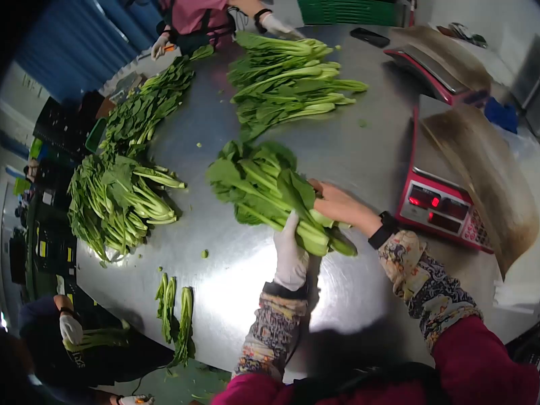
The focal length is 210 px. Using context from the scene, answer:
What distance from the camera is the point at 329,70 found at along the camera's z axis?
1.613 ft

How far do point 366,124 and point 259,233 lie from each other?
0.394m

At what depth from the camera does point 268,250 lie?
0.469 m

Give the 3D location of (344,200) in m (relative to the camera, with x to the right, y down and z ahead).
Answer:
(0.124, -0.003, 0.327)

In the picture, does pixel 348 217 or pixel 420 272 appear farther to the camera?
pixel 348 217

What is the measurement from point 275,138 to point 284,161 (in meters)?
0.103

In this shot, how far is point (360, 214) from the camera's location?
30.6 cm

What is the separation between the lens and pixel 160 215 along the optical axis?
21.36 inches

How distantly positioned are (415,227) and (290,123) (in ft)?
1.395

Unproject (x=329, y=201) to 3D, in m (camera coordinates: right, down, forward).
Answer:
(0.097, -0.001, 0.330)

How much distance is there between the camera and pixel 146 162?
2.163ft

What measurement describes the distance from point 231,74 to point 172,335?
772 millimetres

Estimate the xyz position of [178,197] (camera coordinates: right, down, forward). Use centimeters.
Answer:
(-28.8, -1.7, 60.7)

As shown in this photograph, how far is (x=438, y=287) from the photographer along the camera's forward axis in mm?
198

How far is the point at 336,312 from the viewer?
1.196ft

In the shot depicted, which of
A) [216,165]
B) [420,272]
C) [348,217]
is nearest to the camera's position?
[420,272]

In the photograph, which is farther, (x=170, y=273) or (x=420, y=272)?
(x=170, y=273)

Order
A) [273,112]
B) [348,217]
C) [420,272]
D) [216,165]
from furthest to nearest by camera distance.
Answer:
[273,112] → [216,165] → [348,217] → [420,272]

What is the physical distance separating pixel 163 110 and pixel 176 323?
79.5cm

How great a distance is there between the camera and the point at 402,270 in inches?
9.37

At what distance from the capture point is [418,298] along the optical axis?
0.216 meters

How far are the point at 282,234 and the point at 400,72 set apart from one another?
0.661 meters
